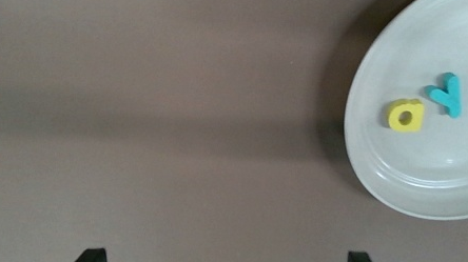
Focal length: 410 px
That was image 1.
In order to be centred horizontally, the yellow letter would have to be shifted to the left.
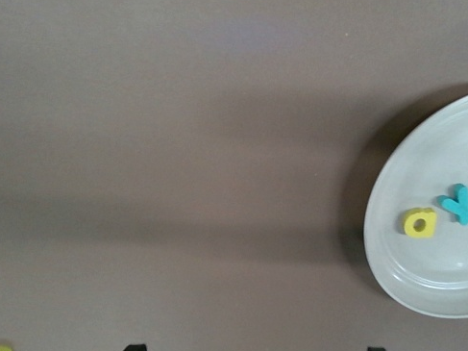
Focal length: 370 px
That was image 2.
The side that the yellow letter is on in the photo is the right.
